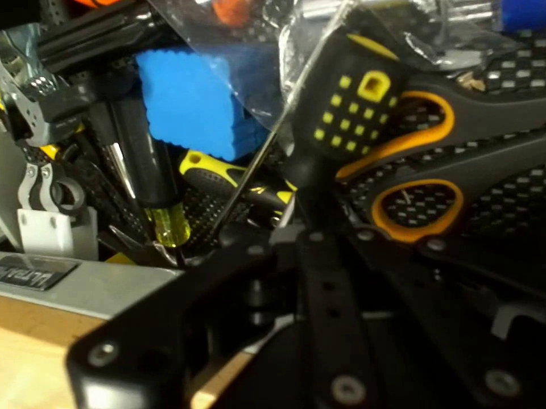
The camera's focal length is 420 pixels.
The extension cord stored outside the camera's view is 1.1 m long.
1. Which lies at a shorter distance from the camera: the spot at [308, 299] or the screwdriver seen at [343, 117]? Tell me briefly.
Should be the spot at [308, 299].
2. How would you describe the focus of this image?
The image is somewhat soft and grainy, with little fine detail visible.
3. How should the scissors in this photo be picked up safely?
They should be grasped by the handles, with the blades kept closed and pointed away from people.
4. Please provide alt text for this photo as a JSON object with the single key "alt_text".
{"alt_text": "A dark gripper reaching over a cluttered collection of hand tools beside a wooden surface."}
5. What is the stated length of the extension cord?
1.1 m
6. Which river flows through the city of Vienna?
The Danube flows through the city of Vienna.
